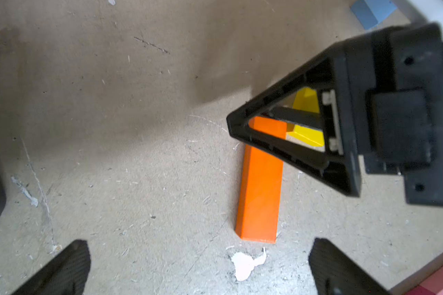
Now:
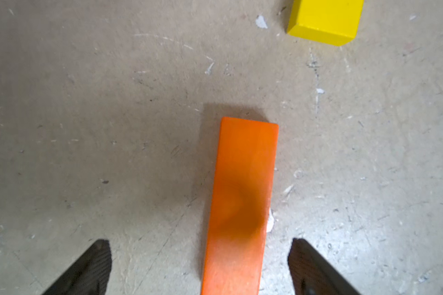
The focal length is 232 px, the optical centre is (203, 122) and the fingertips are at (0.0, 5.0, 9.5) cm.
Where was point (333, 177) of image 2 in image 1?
[304, 229]
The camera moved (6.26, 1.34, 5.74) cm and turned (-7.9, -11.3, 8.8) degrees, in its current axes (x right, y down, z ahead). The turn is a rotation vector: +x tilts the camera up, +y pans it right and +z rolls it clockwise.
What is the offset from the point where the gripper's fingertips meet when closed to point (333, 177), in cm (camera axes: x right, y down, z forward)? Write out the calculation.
In image 1: (304, 229)
Lens distortion: small
With the camera's turn undone = (304, 229) rotated by (7.9, 11.3, -8.8) degrees = (372, 181)
Disparity in x = 372 − 333 = 39 px
Pixels from centre = 372 − 203 = 169 px
Depth = (focal length × move right − pixels from centre × move ahead) ÷ disparity = (232 × 6.26 − 169 × 5.74) ÷ 39 = (1452.32 − 970.06) ÷ 39 = 482.26 ÷ 39 = 12.4 cm
Right of the camera ≈ 7.0 cm
Down from the camera ≈ 2.7 cm
Offset = (right, down, depth) − fingertips = (7.0, 2.7, 12.4) − (0.0, 5.0, 9.5) = (7.0, -2.3, 2.9) cm
Is that point where the fingertips would close? no
